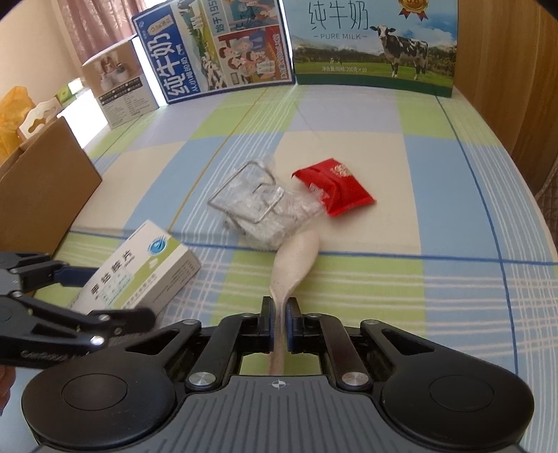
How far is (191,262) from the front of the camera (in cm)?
19.4

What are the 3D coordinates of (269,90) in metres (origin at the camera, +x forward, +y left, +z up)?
(0.406, 0.017, 0.267)

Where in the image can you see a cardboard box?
(41, 187)

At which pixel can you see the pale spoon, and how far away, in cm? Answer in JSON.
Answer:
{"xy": [296, 257], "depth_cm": 14.9}

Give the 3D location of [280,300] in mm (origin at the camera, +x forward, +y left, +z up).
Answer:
(133, -1, -31)

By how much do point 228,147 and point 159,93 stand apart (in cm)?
31.9

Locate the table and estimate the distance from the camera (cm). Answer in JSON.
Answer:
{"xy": [453, 196], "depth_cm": 20.0}

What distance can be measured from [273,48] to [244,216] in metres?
0.35

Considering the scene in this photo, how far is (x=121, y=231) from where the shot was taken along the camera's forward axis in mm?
251

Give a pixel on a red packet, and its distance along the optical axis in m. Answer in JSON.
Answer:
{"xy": [335, 187], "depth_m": 0.199}

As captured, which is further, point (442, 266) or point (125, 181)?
point (125, 181)

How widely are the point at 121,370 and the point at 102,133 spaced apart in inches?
25.40

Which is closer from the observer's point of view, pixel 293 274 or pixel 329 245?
pixel 293 274

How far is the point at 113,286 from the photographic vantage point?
176mm

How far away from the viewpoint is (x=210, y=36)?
0.34 metres

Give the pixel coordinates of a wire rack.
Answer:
[251,202]

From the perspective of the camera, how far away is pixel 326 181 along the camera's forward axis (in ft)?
0.67

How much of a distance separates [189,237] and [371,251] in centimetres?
15.5

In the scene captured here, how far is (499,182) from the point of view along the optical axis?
0.648ft

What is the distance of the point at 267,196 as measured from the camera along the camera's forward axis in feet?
0.64

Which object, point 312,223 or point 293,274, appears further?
point 312,223

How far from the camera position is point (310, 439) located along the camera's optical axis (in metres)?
0.04
